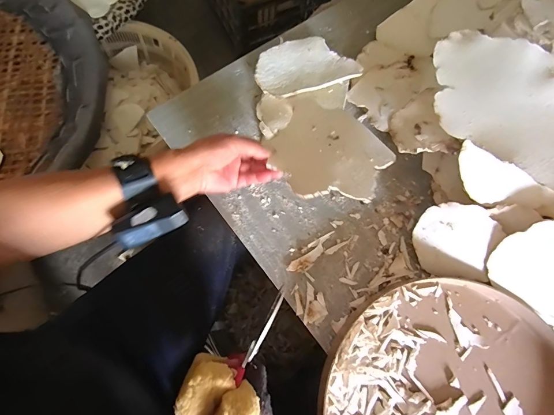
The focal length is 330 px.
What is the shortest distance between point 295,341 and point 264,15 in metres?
0.934

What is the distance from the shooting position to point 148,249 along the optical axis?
50.8 cm

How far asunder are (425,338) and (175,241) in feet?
1.239

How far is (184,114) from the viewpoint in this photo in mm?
505

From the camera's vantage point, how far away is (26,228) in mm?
300

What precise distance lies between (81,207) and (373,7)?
1.882ft

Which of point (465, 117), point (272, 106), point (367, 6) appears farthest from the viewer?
point (367, 6)

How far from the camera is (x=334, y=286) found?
43.6 cm

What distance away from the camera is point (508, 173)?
1.245 ft

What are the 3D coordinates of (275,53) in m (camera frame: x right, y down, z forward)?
(-0.002, -0.248, 0.526)

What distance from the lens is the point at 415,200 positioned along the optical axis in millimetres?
471

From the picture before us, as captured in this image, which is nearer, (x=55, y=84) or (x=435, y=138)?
(x=435, y=138)

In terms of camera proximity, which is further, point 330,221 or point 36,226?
point 330,221

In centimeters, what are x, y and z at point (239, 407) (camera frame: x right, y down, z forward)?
(-3.4, 18.5, 30.1)

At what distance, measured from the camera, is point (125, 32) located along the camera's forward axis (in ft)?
3.055

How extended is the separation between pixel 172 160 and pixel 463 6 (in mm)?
488

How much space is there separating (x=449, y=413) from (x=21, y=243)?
49.0 cm

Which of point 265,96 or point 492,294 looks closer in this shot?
point 492,294

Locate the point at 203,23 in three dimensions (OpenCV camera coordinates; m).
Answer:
(-0.267, -0.670, 1.183)

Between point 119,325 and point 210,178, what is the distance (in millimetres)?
265

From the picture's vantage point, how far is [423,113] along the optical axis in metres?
0.432

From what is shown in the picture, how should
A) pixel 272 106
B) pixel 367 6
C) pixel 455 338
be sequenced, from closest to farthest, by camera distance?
pixel 455 338
pixel 272 106
pixel 367 6

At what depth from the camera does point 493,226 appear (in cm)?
39.2
